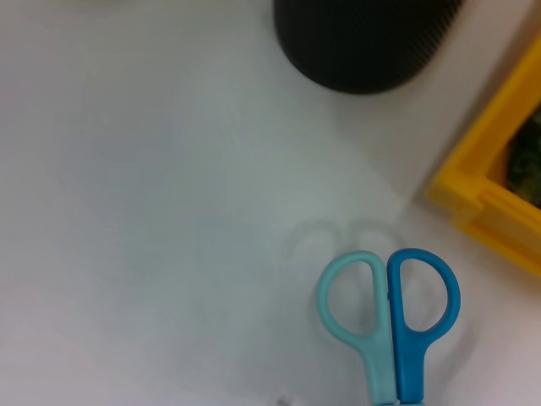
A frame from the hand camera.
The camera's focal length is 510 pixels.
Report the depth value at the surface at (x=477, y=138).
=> It's roughly 14.7 centimetres from the lens.
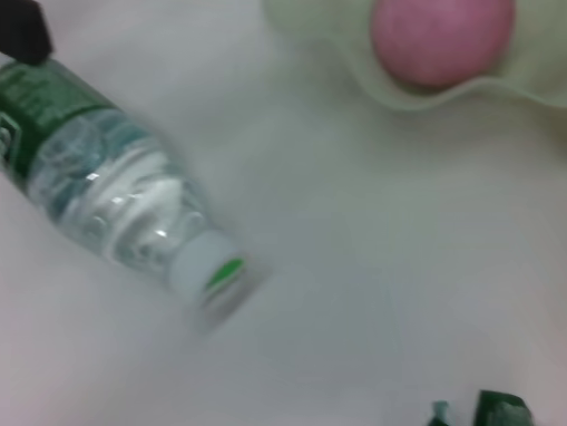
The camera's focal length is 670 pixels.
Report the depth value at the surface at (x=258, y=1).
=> It's roughly 38.5 centimetres from the lens.
